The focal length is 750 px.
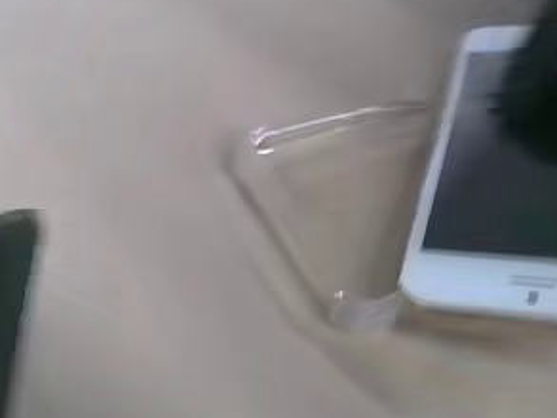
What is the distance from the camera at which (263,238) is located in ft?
0.618

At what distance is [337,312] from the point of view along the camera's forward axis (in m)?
0.179

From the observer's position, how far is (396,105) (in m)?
0.225

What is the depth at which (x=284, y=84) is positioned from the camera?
0.223 metres

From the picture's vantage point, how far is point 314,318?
6.95 inches

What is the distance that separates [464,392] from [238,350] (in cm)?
5.2

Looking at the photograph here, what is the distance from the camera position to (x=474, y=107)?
21.6 centimetres

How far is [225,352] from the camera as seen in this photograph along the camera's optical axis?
167mm

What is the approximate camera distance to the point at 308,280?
0.600 ft

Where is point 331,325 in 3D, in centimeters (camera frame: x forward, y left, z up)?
(17.6, -1.2, -2.7)

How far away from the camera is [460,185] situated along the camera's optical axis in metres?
0.197

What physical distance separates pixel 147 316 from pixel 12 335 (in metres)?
0.079

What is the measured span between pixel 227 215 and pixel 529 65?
0.092 m

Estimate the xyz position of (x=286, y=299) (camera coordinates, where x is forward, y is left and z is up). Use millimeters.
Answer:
(179, -2, -21)

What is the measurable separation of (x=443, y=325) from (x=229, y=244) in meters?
0.055

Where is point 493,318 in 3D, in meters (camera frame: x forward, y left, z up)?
(0.174, -0.049, -0.025)

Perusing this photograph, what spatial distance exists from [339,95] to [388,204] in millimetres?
41
